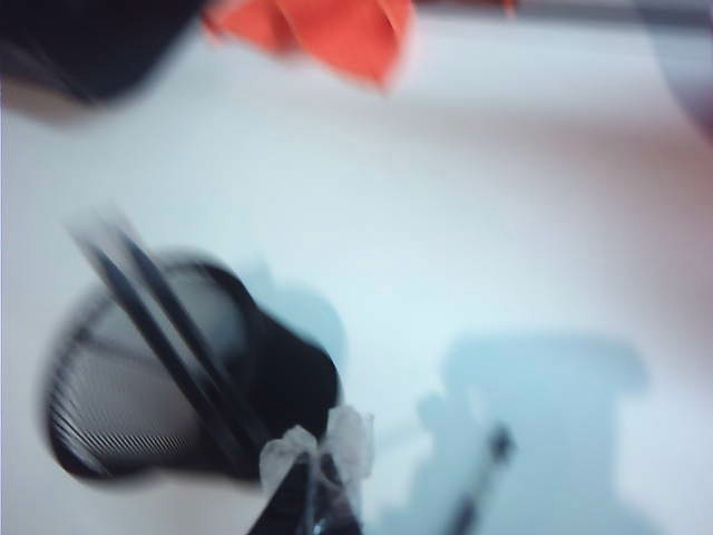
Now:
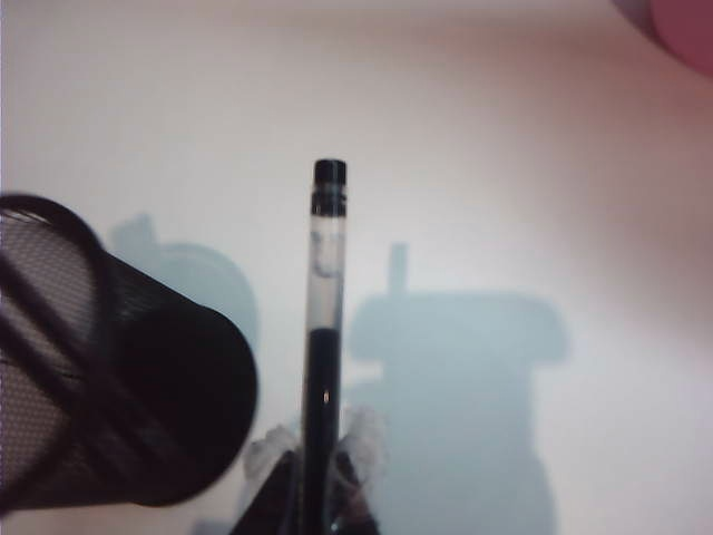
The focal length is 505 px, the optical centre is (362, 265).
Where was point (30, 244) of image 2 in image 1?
[199, 297]
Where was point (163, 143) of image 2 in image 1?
[282, 202]
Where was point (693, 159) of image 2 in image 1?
out of view
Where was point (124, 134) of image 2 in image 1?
[251, 193]
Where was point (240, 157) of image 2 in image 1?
[344, 216]
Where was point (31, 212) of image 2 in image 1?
[201, 273]
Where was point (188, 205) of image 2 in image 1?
[300, 256]
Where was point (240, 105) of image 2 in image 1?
[346, 171]
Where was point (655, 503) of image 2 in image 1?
out of view
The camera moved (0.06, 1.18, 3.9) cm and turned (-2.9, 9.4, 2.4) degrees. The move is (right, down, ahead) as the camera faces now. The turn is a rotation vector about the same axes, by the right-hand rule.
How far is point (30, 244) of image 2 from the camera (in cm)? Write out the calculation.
Match in image 1: (199, 297)
Lens distortion: small
Corrected for the turn = (199, 297) rotated by (2.9, -9.4, -2.4) degrees = (103, 282)
Parallax in x = 103 - 30 = 73 px
Pixels from centre = 103 - 362 = -259 px
Depth = (focal length × move right - pixels from centre × move ahead) / parallax = (505 × 0.06 - (-259) × 3.9) / 73 = (30.3 - (-1010.1)) / 73 = 1040.4 / 73 = 14.3 cm
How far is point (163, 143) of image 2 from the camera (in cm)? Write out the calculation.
Match in image 1: (282, 202)
Lens distortion: small
Corrected for the turn = (282, 202) rotated by (2.9, -9.4, -2.4) degrees = (190, 178)
Parallax in y = 178 - 143 = 35 px
Pixels from centre = 178 - 265 = -87 px
Depth = (focal length × move down - pixels from centre × move ahead) / parallax = (505 × 1.18 - (-87) × 3.9) / 35 = (595.9 - (-339.3)) / 35 = 935.2 / 35 = 26.7 cm
